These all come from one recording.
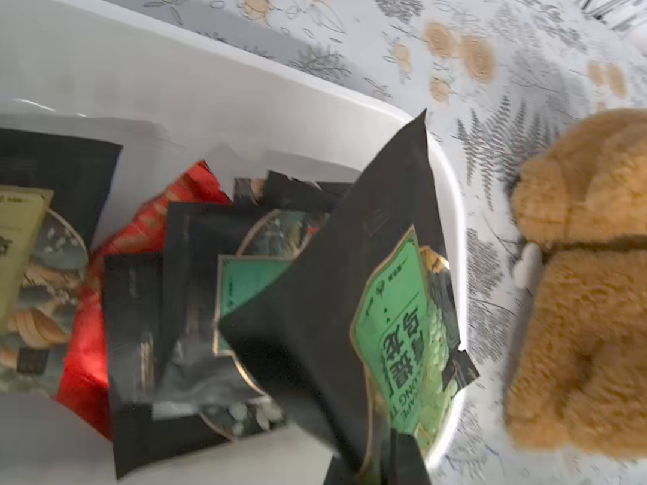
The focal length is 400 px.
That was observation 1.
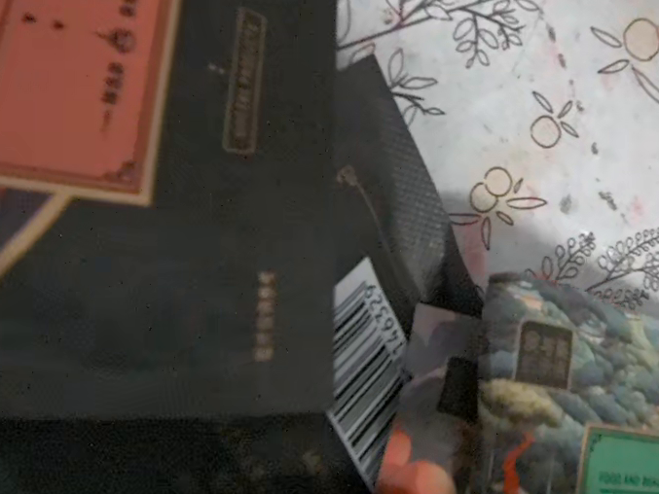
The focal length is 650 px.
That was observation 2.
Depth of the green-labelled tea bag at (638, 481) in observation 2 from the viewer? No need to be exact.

4 inches.

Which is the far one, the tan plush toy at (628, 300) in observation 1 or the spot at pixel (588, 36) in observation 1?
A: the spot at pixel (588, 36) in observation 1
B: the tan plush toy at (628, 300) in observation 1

A

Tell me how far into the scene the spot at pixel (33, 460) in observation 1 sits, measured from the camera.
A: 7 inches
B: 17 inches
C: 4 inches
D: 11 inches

A

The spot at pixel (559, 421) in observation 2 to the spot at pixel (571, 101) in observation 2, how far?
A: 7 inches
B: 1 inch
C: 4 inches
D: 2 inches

D

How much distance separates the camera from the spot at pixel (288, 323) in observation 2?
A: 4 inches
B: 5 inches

A

